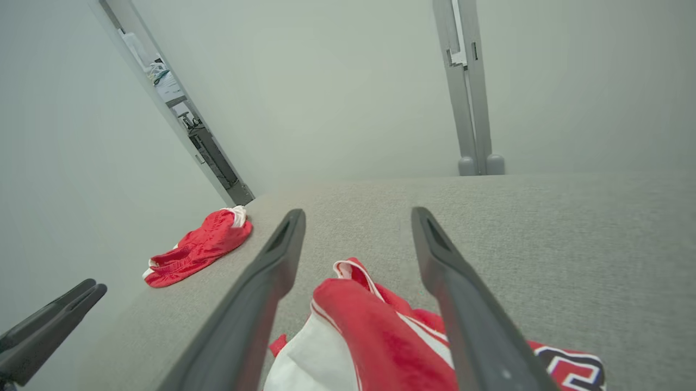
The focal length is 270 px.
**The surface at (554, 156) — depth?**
~59.6 cm

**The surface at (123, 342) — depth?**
~37.7 cm

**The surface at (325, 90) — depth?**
~77.8 cm

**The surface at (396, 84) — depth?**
~67.4 cm

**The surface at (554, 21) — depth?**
~46.4 cm

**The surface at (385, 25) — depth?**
~60.6 cm

